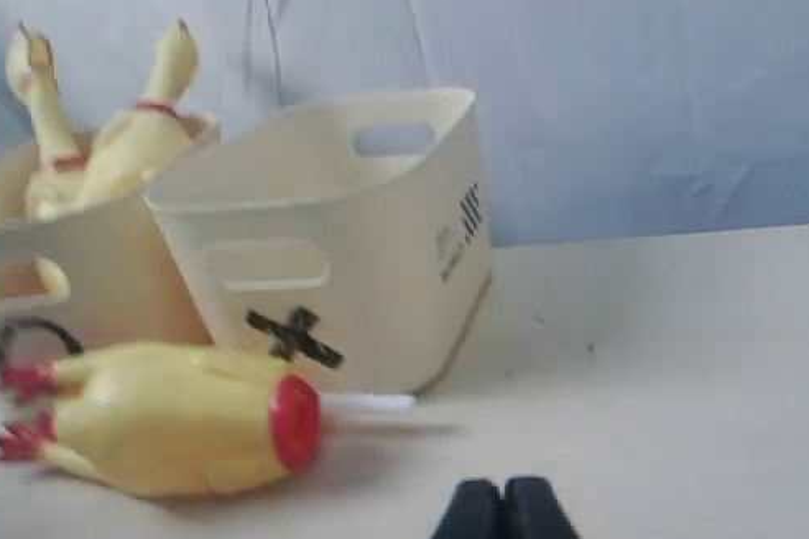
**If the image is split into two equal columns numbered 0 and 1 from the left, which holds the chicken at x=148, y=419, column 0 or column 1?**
column 0

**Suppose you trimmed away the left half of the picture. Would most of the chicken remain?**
no

